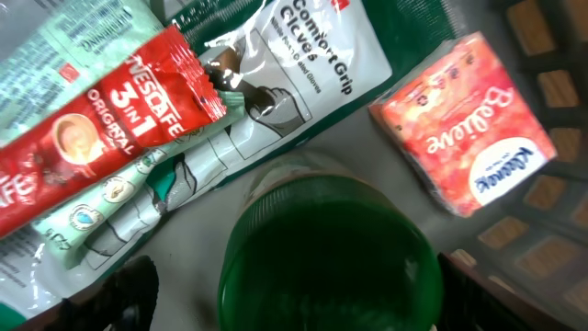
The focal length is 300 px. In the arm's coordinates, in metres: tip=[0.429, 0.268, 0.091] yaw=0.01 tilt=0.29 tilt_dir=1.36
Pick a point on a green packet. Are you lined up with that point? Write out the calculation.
Green packet: at (66, 224)
Spot straight below the gripper: (291, 271)
Error right in the image ≈ -0.089 m
Error up in the image ≈ 0.005 m
Image right, in the arm's axes = (cos(yaw), sin(yaw)) = (cos(0.01), sin(0.01)) = (1.000, 0.010)
Image up, in the arm's axes = (-sin(yaw), cos(yaw)) = (-0.010, 1.000)
Move = error right × image right + error up × image up = -0.089 × (1.000, 0.010) + 0.005 × (-0.010, 1.000) = (-0.089, 0.004) m
New position = tip + move = (0.429, 0.268) + (-0.089, 0.004) = (0.340, 0.272) m
Length of the move = √((-0.089)² + 0.004²) = 0.089 m
Lined up (within 0.02 m)? 0.089 ≥ 0.02, so no
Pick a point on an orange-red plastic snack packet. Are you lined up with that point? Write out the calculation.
Orange-red plastic snack packet: at (153, 100)
Spot straight below the gripper: (291, 271)
Error right in the image ≈ -0.046 m
Error up in the image ≈ 0.053 m
Image right, in the arm's axes = (cos(yaw), sin(yaw)) = (cos(0.01), sin(0.01)) = (1.000, 0.010)
Image up, in the arm's axes = (-sin(yaw), cos(yaw)) = (-0.010, 1.000)
Move = error right × image right + error up × image up = -0.046 × (1.000, 0.010) + 0.053 × (-0.010, 1.000) = (-0.047, 0.053) m
New position = tip + move = (0.429, 0.268) + (-0.047, 0.053) = (0.382, 0.321) m
Length of the move = √((-0.047)² + 0.053²) = 0.071 m
Lined up (within 0.02 m)? 0.071 ≥ 0.02, so no
